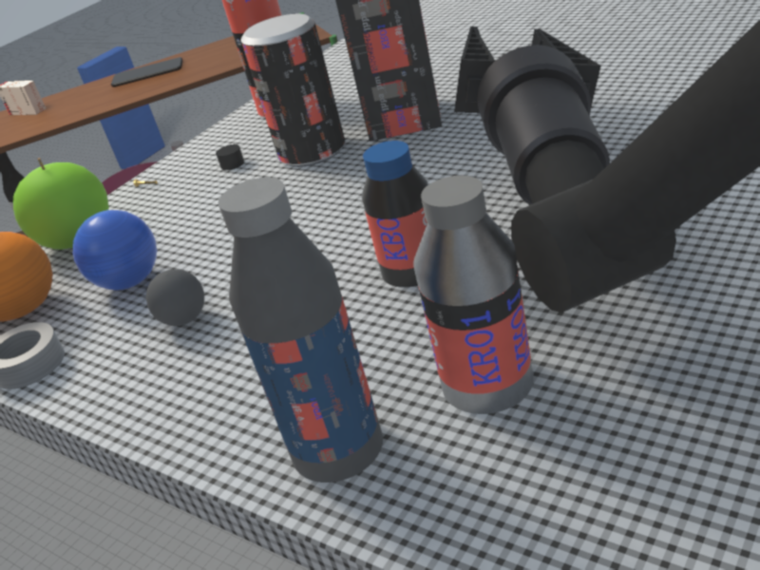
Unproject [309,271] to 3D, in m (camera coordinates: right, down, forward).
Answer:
(-0.032, -0.006, 0.369)

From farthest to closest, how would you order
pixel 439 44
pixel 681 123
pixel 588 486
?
pixel 439 44, pixel 588 486, pixel 681 123

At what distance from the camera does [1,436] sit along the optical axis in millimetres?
1834

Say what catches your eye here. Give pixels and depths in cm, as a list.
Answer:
- ball (115,250): 59.9 cm

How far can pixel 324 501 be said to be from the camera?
0.417m

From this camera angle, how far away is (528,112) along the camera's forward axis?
1.689 ft

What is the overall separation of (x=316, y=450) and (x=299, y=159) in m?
0.389

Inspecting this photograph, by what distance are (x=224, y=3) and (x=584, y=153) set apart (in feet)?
1.545

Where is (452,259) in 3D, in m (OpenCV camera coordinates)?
(0.035, -0.012, 0.395)

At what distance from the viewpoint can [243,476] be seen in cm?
44.3

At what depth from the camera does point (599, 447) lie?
407 mm

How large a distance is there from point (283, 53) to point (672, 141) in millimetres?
418

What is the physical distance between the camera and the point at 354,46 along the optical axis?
718 mm

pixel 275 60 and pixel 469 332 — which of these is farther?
pixel 275 60

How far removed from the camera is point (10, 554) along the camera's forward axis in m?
1.531

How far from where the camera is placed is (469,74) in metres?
0.589

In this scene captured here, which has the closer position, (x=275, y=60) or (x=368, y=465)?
(x=368, y=465)

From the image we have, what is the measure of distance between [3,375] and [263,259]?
0.947 feet
